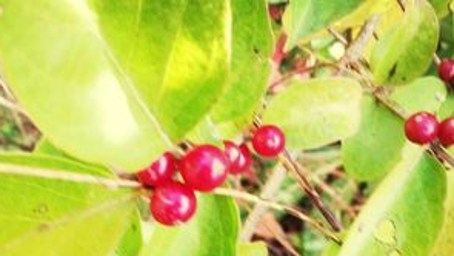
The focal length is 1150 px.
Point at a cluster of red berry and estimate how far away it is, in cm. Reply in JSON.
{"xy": [202, 173], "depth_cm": 16.8}
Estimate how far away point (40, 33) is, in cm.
15.1
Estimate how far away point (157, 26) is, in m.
0.157
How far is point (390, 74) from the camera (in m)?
0.205
